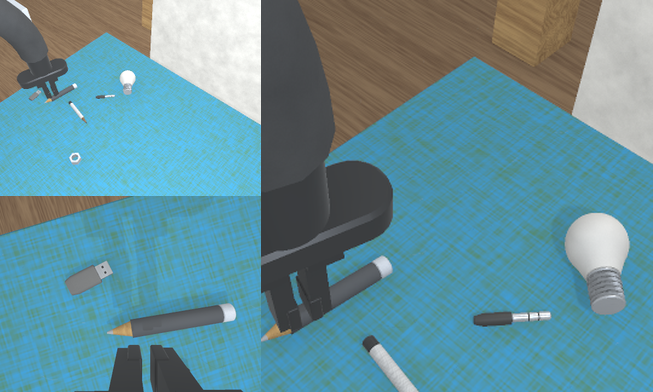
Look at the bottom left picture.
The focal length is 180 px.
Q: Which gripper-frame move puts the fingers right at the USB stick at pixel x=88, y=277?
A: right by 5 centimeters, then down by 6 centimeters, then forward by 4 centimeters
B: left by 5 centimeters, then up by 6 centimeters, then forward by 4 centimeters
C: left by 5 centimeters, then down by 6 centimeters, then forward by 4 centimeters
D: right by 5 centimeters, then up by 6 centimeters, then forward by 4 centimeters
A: B
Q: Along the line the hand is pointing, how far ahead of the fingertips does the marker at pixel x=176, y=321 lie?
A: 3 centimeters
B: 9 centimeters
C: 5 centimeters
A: A
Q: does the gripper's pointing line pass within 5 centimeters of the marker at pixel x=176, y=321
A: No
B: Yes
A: B
